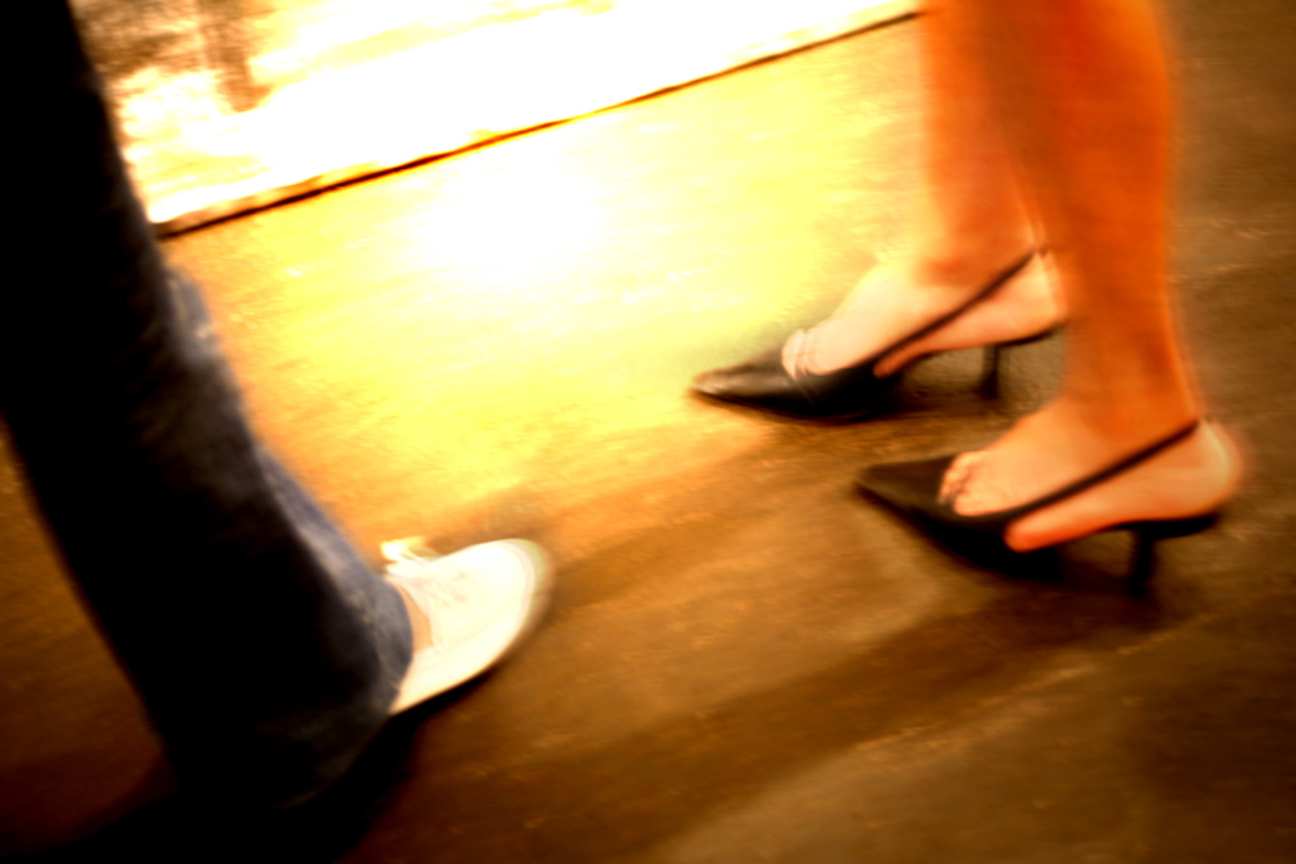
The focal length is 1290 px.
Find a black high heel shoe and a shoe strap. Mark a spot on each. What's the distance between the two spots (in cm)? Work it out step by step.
Black high heel shoe: pixel (991, 528), depth ~ 87.5 cm
Shoe strap: pixel (1095, 475), depth ~ 83.1 cm
Difference across the image ~ 6.7 cm
Depth difference = 87.5 - 83.1 = 4.4 cm
Straight-line distance = sqrt(difference across the image**2 + depth difference**2) = sqrt(6.7**2 + 4.4**2) = 8.0 cm
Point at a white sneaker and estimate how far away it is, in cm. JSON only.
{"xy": [466, 609], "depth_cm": 87.7}
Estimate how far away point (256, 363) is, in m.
1.171
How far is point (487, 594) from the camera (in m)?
0.892
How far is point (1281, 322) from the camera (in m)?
1.038
